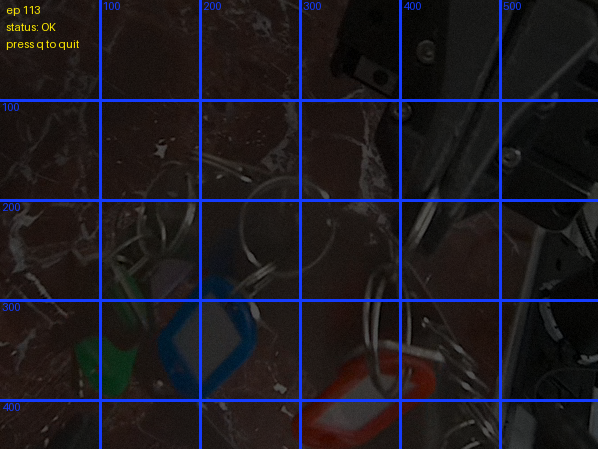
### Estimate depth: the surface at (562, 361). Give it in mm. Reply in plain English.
In camera coordinates, the surface at (562, 361) has a depth of 533 mm.

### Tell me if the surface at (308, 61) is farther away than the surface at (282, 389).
yes

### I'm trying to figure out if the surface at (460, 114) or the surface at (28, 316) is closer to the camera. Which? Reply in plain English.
Of the surface at (460, 114) and the surface at (28, 316), the one in front from the camera's view is the surface at (460, 114).

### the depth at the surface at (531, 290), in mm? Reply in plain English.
The surface at (531, 290) is at a depth of 575 mm.

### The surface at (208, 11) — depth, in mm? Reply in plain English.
Seen from the camera, the surface at (208, 11) lies at a depth of 539 mm.

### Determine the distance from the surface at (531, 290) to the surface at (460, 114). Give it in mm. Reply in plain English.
Going straight from the surface at (531, 290) to the surface at (460, 114) covers 474 mm.

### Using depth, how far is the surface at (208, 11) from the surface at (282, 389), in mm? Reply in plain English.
The distance from the surface at (208, 11) to the surface at (282, 389) is 316 mm.

